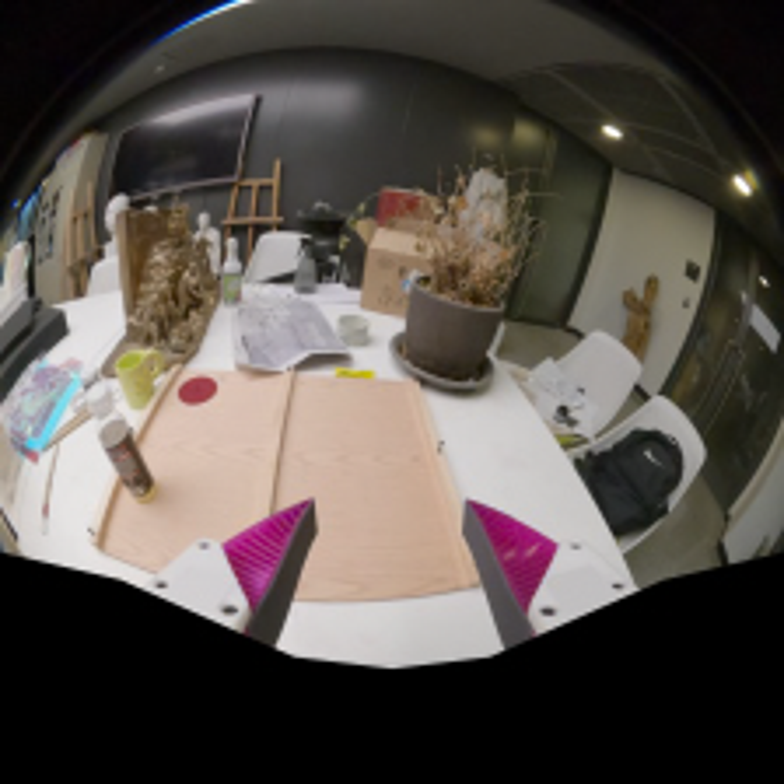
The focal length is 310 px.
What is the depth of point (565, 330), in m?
3.716
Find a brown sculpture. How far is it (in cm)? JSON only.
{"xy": [162, 288], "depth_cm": 51.5}
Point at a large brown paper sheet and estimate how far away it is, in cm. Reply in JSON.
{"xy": [299, 463], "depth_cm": 45.5}
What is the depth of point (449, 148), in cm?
198.0
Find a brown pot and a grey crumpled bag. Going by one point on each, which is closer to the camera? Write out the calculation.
Brown pot: pixel (453, 330), depth ≈ 62.4 cm
Grey crumpled bag: pixel (281, 334), depth ≈ 75.4 cm
Depths: 62.4 < 75.4
Closer to the camera: brown pot
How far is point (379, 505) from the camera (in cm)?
42.1
